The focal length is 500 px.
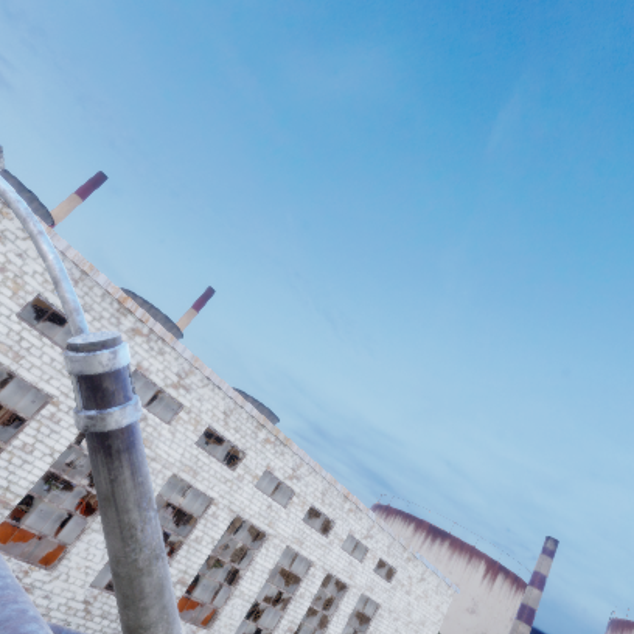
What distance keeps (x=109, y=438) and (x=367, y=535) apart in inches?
1323

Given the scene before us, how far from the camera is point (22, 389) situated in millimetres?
35761

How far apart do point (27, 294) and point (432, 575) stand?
35.5 metres

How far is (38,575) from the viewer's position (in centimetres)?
1984

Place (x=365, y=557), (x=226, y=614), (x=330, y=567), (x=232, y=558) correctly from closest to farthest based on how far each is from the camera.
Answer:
(x=226, y=614)
(x=330, y=567)
(x=365, y=557)
(x=232, y=558)

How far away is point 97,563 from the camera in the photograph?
69.6 ft

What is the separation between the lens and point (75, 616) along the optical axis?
20855 millimetres

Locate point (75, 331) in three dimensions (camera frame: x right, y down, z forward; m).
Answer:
(-1.16, 0.09, 2.65)

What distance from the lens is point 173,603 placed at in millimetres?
2844

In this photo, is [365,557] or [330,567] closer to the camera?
[330,567]

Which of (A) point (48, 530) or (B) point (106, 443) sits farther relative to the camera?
(A) point (48, 530)

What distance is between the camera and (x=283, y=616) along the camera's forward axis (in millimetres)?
28385

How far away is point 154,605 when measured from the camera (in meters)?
2.74

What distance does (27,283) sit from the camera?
18.8 metres

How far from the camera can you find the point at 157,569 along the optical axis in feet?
8.99

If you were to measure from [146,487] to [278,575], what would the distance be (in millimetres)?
44415

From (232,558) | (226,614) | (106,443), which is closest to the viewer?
(106,443)

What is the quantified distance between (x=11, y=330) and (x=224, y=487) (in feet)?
38.2

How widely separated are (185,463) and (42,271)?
10.0m

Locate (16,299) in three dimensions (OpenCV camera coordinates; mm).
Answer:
(-9982, -517, 18606)

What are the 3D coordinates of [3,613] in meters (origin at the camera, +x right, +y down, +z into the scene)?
(-2.41, 2.35, 4.24)

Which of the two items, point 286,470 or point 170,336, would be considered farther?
point 286,470

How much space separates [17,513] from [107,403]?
24.3 metres
